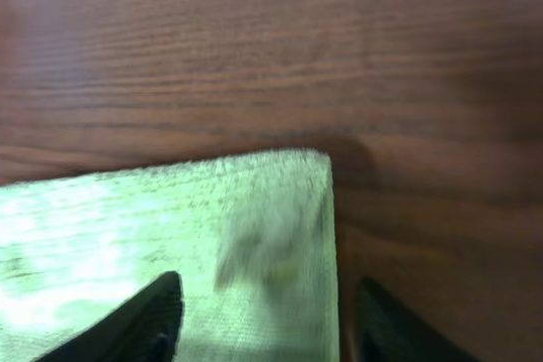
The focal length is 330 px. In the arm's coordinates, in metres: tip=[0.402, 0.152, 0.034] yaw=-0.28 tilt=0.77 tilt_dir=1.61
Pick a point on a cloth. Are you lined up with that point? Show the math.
Cloth: pixel (60, 243)
Where the gripper would land if it went straight down: (294, 295)
Error right in the image ≈ -0.125 m
Error up in the image ≈ 0.022 m
Image right, in the arm's axes = (cos(yaw), sin(yaw)) = (cos(-0.28), sin(-0.28)) = (0.961, -0.276)
Image up, in the arm's axes = (-sin(yaw), cos(yaw)) = (0.276, 0.961)
Move = error right · image right + error up · image up = -0.125 · (0.961, -0.276) + 0.022 · (0.276, 0.961) = (-0.114, 0.056) m
Goal = tip + move = (0.402, 0.152) + (-0.114, 0.056) = (0.288, 0.208) m
Distance to move = √((-0.114)² + 0.056²) = 0.127 m
Lined up (within 0.02 m)? 0.127 ≥ 0.02, so no
